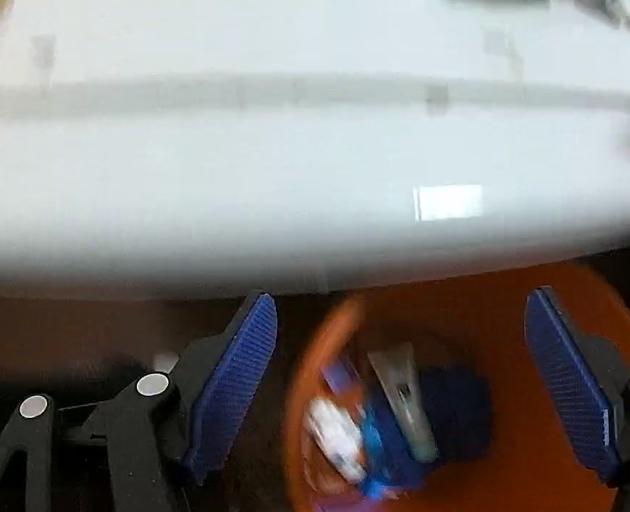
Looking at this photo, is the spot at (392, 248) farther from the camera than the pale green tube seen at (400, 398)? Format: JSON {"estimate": false}
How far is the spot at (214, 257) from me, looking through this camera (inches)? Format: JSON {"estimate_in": 6.0}
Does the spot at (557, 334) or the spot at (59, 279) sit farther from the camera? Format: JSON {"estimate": "spot at (59, 279)"}
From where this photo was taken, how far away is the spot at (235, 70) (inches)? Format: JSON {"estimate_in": 6.8}
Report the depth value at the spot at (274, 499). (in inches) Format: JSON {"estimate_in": 17.0}
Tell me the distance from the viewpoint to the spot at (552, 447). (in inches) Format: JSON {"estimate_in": 12.6}
